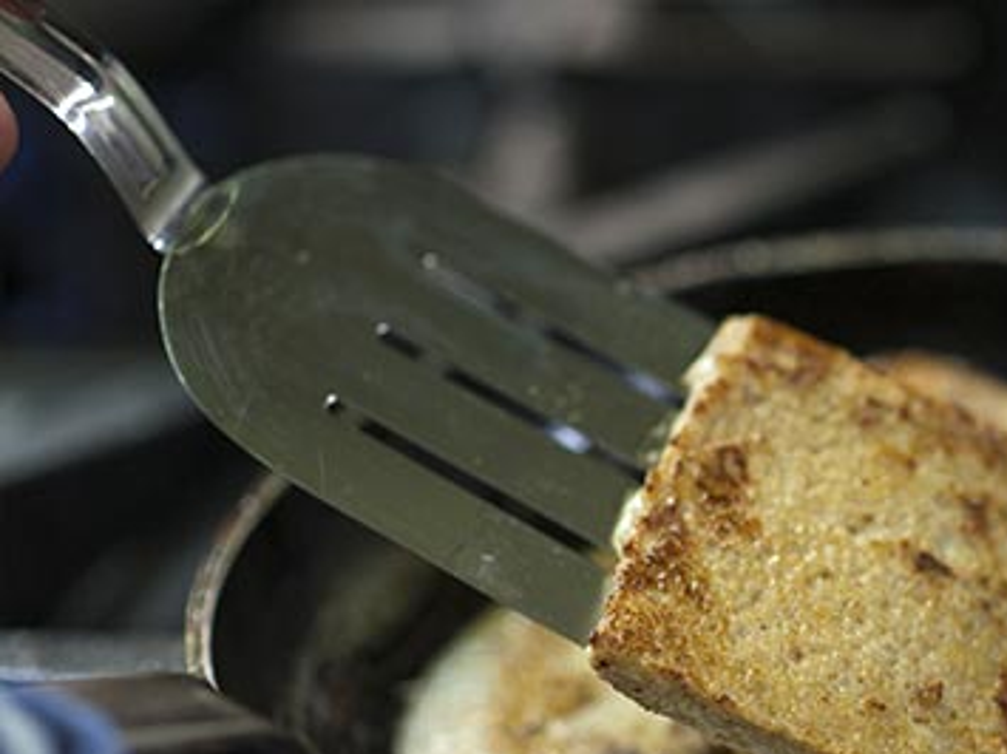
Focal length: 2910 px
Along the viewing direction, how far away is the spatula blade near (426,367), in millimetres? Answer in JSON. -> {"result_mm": 534}
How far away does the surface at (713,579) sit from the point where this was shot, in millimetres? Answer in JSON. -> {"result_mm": 503}
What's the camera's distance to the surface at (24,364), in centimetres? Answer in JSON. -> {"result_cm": 72.5}
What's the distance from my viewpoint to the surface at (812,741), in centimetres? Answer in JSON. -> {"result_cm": 49.1}
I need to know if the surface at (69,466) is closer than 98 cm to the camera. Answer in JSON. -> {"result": true}
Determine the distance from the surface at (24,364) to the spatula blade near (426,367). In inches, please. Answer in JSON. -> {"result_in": 9.1}
